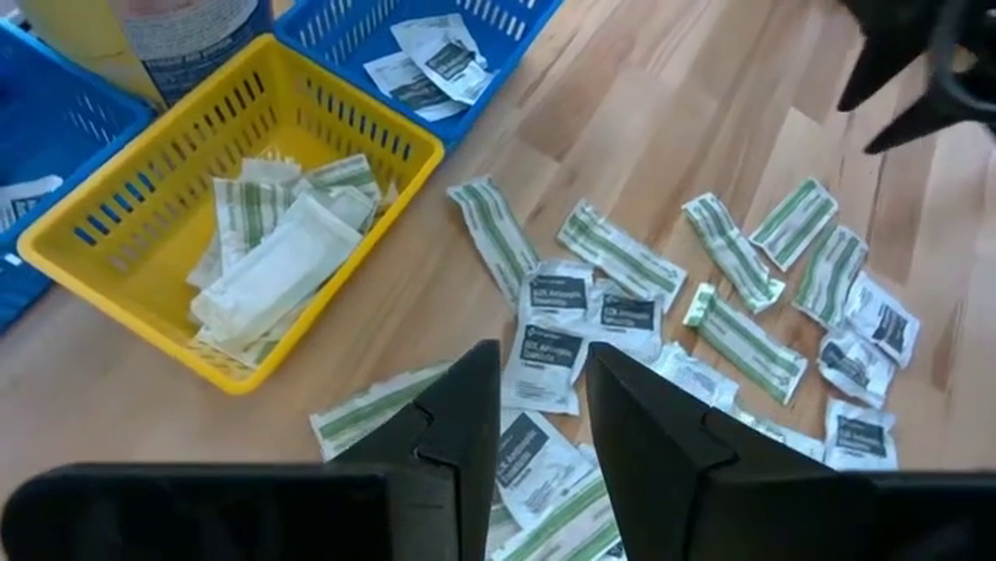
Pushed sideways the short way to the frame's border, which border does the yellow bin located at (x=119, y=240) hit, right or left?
Left
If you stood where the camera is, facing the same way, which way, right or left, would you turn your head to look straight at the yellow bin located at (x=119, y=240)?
Left
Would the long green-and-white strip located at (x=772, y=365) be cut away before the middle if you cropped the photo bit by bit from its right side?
Yes
